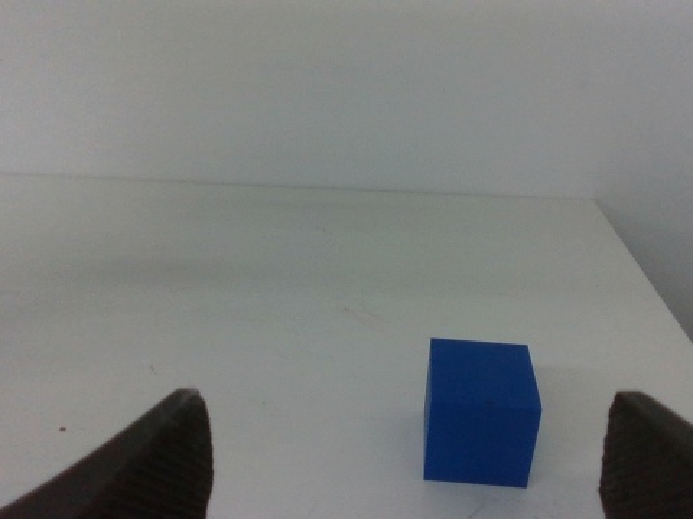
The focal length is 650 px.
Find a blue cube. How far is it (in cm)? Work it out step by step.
Location: (481, 394)
Opposite edges: (477, 482), (488, 344)
Apparent span = √((488 − 477)² + (482 − 344)²) = 138 px
True span ≈ 6.6 cm
Depth = focal length × true span ÷ apparent span = 650 × 6.6 ÷ 138 = 31.1 cm
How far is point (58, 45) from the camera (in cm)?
59.6
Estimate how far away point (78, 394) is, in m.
0.362
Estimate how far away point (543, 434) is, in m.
0.347
